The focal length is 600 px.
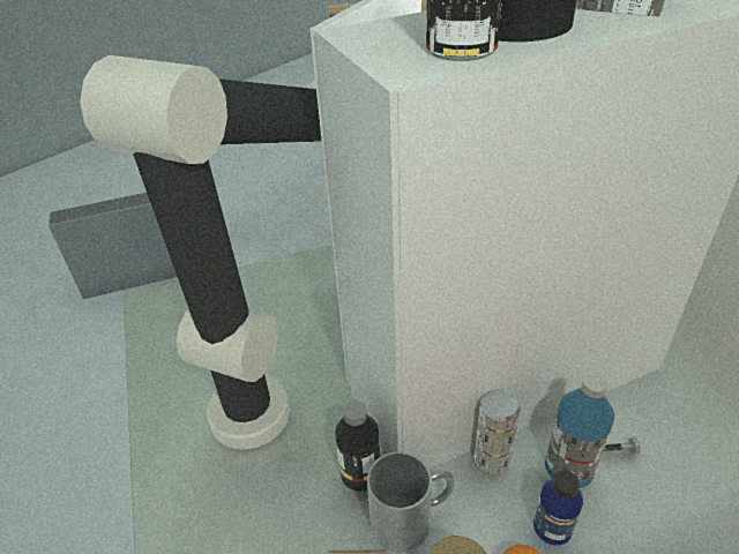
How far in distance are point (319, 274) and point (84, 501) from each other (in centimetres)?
97.0

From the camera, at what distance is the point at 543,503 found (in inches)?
29.48

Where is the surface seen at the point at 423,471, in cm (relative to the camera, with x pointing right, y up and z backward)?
(6.9, -25.1, -76.7)

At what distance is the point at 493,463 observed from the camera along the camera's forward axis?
840 millimetres

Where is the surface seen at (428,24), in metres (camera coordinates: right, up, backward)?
(0.053, 0.226, -0.533)

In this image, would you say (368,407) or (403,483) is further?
(368,407)

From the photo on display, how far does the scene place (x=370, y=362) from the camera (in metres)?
0.814

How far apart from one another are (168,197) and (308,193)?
83.55 inches

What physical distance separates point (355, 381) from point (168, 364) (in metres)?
0.356

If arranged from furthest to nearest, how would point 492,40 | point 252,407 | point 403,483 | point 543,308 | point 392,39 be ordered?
point 252,407, point 403,483, point 543,308, point 392,39, point 492,40

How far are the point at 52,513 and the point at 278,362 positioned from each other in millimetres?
984

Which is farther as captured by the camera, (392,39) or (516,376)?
(516,376)

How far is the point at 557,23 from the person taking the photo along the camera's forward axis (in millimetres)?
562

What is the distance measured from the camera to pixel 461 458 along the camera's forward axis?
2.903 ft

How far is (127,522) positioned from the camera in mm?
1547

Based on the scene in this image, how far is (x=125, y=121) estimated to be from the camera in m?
0.575

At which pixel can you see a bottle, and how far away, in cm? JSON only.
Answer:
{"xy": [558, 508], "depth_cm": 73.1}

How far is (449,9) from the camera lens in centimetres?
50.6

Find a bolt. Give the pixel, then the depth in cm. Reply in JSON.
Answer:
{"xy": [629, 444], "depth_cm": 87.1}
